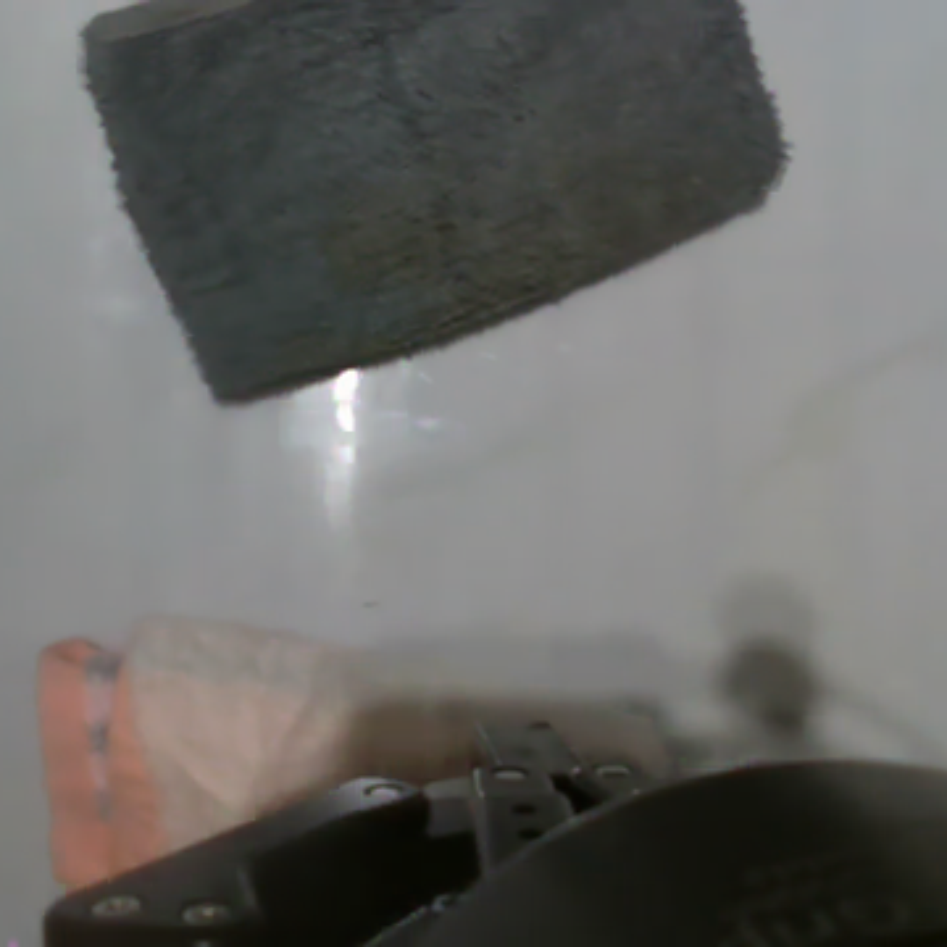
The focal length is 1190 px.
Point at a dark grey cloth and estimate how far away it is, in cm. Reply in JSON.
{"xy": [406, 161], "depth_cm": 35.0}
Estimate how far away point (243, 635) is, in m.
0.36
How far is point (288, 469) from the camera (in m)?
0.39
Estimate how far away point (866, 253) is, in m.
0.38
